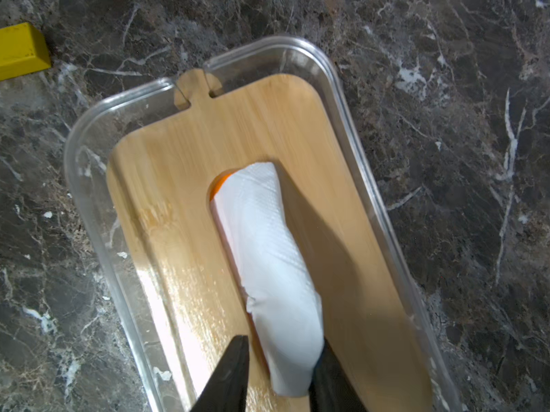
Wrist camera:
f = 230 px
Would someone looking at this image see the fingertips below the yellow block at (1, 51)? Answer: Yes.
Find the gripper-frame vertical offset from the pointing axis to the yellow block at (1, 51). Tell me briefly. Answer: Move 0.113 meters up.
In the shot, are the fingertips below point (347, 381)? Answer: No.
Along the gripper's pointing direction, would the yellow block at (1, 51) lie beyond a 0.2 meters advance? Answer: no
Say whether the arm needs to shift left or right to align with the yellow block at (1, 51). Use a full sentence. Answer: Relative to the end effector, the yellow block at (1, 51) falls on the left.
